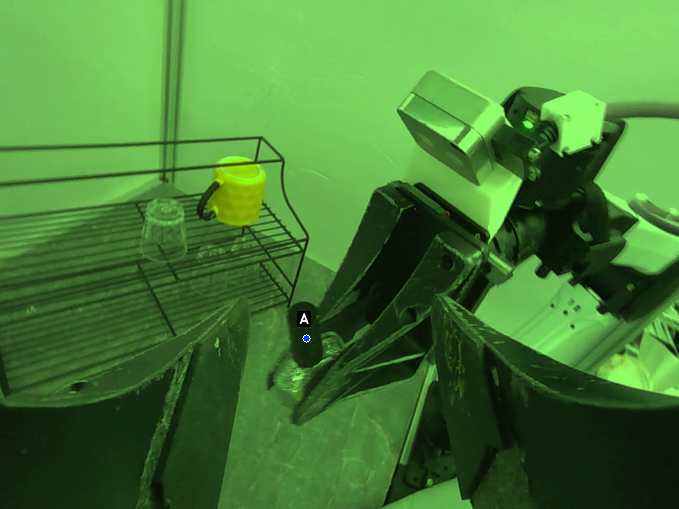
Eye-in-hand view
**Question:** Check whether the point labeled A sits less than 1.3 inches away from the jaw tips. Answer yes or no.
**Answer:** No.

